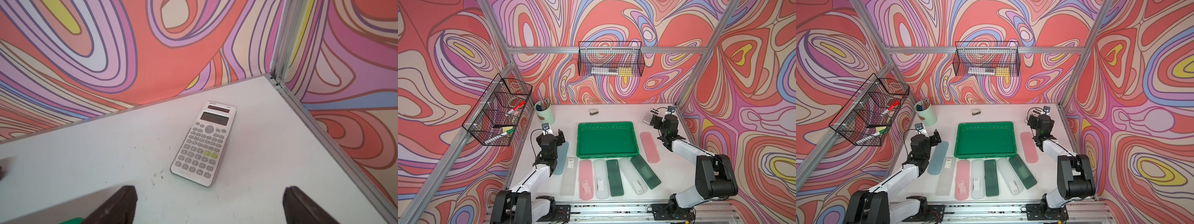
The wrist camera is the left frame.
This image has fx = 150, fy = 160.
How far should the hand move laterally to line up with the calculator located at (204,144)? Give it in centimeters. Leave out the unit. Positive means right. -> -2.1
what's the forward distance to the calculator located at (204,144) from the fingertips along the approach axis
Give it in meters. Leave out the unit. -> 0.174
